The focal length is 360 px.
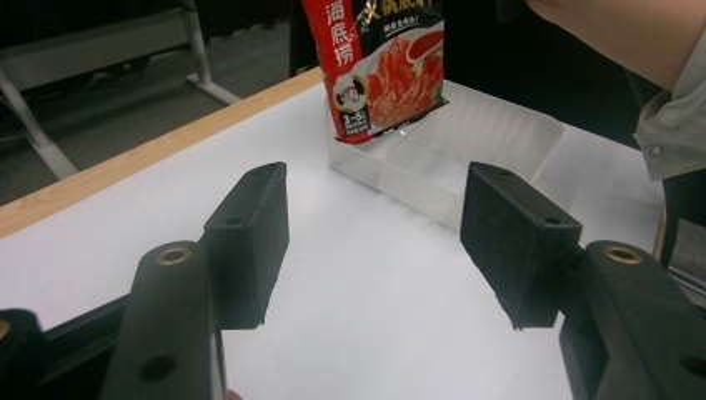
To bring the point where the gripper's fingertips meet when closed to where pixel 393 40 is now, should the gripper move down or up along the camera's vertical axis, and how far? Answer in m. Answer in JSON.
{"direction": "up", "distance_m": 0.160}

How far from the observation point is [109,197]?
0.393 m

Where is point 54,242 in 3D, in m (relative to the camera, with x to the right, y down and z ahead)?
(-0.288, 0.041, 0.345)

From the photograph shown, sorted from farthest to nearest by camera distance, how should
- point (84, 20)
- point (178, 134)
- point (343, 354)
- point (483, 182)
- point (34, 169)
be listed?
point (84, 20) > point (34, 169) > point (178, 134) > point (343, 354) > point (483, 182)

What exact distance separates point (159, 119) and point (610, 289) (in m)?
1.927

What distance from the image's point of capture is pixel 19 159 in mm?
1437

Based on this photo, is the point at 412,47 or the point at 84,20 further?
the point at 84,20

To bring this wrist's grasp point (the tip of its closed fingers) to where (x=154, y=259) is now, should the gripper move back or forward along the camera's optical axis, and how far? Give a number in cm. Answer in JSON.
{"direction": "back", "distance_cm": 3.6}

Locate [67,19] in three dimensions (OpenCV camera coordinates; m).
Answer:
(-1.266, -0.802, 1.590)

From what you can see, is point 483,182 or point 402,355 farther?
point 402,355

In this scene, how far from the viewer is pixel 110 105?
1.744 m

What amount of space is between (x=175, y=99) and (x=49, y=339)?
2034 millimetres

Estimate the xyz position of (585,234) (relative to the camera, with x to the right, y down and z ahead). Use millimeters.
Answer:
(259, 38, 401)

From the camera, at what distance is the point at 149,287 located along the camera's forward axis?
0.210 feet

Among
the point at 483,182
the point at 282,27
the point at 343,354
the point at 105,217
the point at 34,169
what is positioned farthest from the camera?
the point at 282,27

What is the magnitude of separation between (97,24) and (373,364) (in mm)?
2100

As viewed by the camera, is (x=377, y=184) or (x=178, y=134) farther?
(x=178, y=134)

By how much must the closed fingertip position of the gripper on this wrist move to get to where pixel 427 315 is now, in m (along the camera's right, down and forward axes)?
(0.060, 0.105, 0.207)

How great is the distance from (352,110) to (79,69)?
5.176 feet

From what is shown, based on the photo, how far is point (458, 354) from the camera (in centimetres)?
29.2

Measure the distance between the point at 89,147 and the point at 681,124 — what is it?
183.9 centimetres

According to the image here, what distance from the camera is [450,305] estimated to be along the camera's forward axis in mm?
324

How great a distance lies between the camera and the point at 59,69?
1.385 metres

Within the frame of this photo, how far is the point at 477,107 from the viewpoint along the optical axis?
1.446 ft

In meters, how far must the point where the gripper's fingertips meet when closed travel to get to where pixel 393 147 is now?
0.300

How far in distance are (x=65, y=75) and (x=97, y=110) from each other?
0.302 meters

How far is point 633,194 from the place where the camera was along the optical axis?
0.458 m
